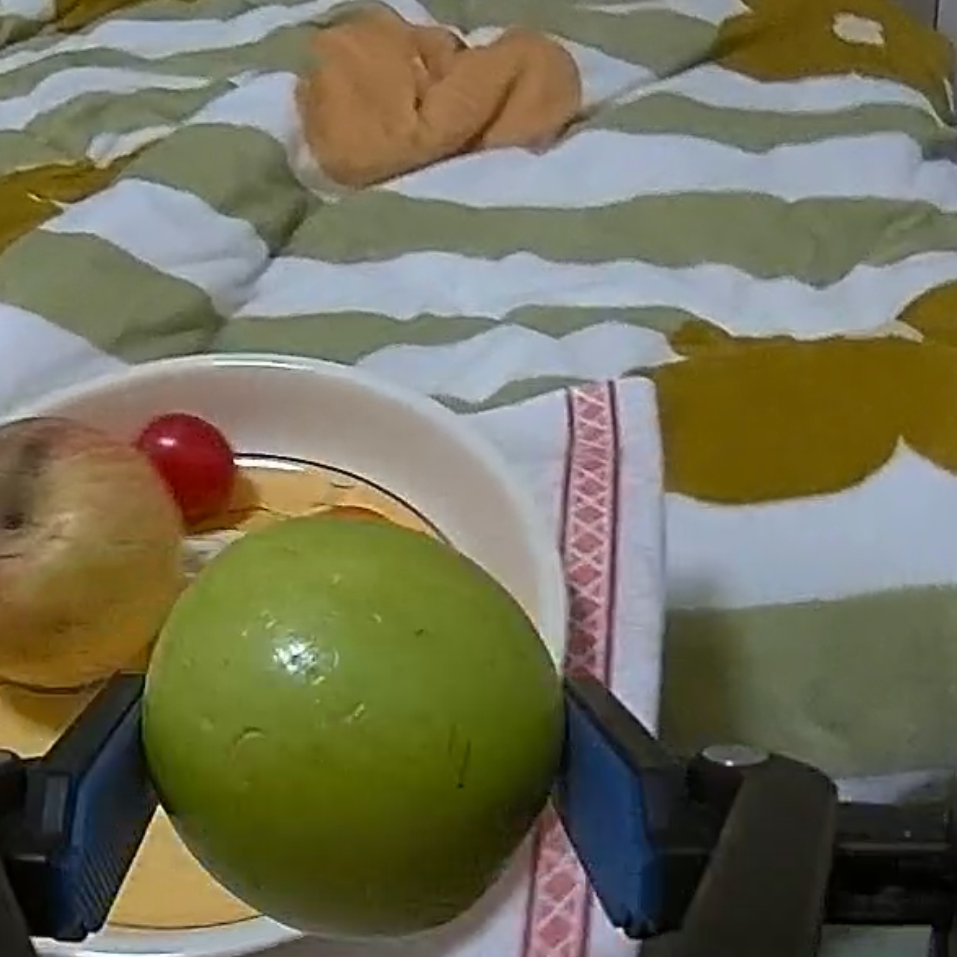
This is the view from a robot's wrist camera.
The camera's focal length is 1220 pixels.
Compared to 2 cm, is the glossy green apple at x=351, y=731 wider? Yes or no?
yes
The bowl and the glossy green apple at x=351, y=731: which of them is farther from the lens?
bowl
